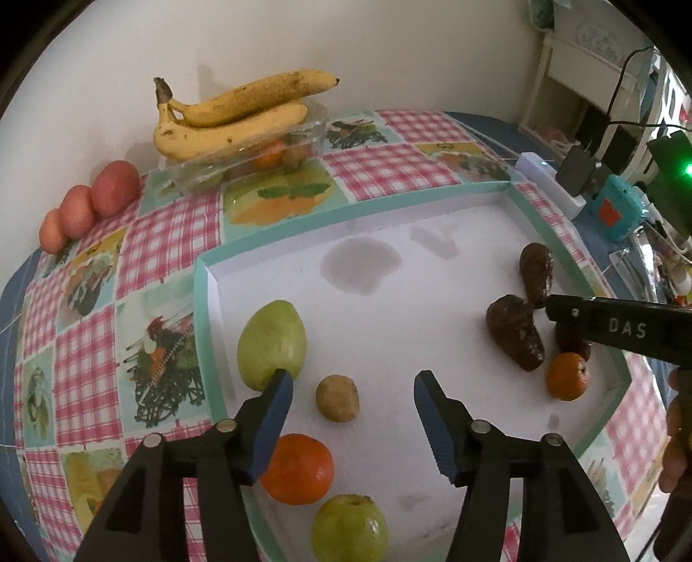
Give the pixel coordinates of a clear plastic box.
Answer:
(255, 160)

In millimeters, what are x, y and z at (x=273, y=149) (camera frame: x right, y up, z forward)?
(-75, 150, 221)

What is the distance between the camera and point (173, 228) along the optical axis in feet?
0.714

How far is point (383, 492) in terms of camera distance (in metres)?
0.125

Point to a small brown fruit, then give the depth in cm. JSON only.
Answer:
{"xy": [336, 398], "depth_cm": 13.3}

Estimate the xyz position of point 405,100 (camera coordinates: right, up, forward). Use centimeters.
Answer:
(9.6, 35.4, 35.4)

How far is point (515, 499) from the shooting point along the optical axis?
11.8 cm

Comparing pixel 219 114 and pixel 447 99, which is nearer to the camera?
pixel 219 114

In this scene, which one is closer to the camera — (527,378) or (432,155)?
(527,378)

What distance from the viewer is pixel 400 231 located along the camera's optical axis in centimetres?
21.1

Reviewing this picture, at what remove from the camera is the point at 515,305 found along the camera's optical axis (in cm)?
14.9

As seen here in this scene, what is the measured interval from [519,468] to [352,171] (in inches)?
10.92

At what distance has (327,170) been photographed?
25.9cm

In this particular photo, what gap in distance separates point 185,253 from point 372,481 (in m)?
0.226

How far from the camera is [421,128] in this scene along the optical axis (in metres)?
0.331

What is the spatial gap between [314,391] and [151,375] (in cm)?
12.8

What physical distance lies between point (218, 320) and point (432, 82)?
49.6cm

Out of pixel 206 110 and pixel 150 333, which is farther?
pixel 206 110

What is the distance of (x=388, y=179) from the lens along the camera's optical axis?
24.6cm

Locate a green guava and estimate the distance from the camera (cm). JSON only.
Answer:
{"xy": [271, 344], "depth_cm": 13.0}
